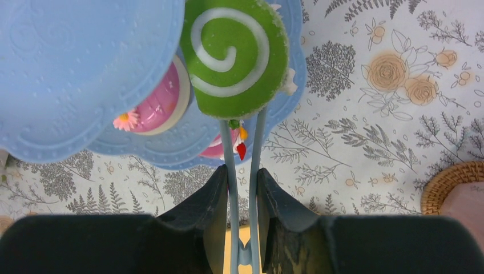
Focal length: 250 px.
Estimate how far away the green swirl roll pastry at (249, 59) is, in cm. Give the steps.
Real size ≈ 4.4 cm
Opposite edges: (185, 59), (288, 59)
Apparent size = 288 − 185 = 103 px
Depth = focal length × real size / apparent size = 250 × 4.4 / 103 = 10.7 cm
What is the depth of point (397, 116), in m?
0.267
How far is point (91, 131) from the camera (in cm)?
9.9
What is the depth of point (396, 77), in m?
0.262
